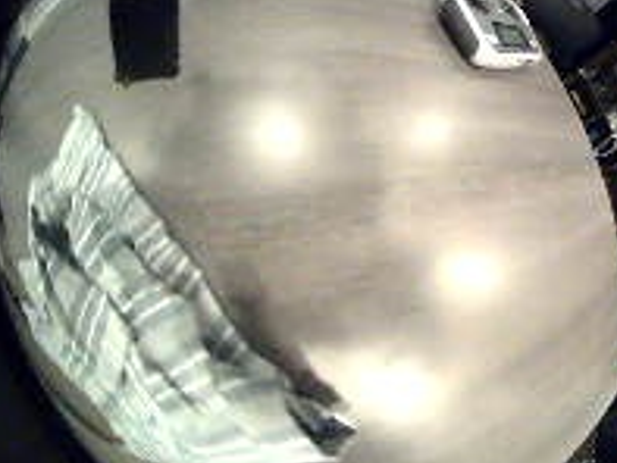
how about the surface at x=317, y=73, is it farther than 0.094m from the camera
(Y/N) Y
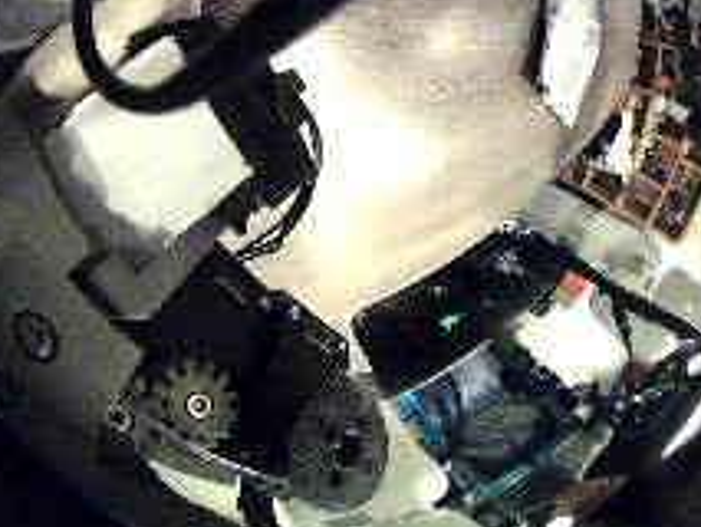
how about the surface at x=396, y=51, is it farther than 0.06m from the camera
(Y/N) Y
